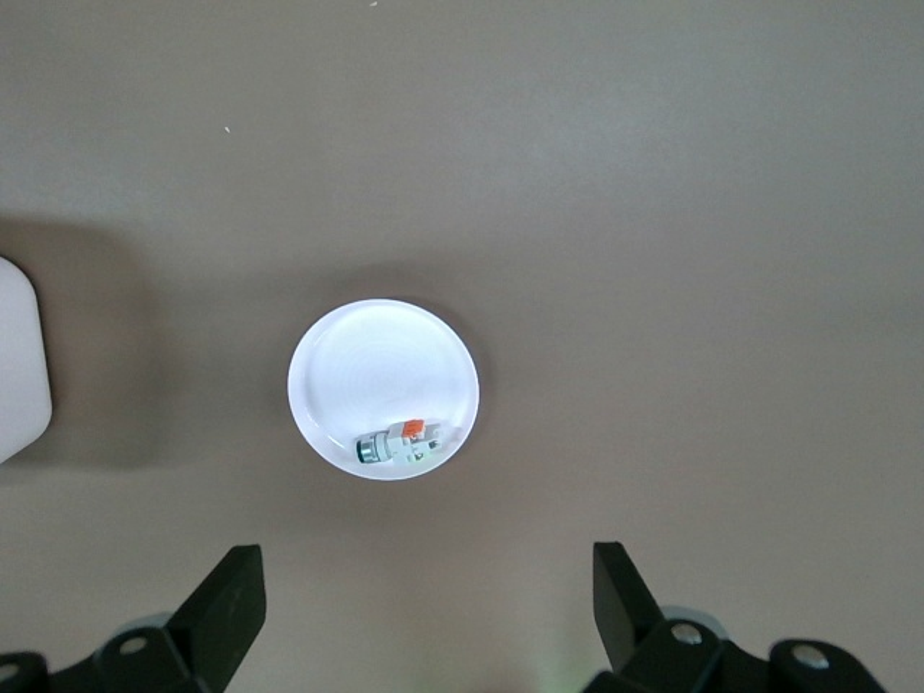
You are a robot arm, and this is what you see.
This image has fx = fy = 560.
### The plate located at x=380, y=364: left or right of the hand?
Left

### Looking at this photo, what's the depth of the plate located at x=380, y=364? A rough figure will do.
54 cm

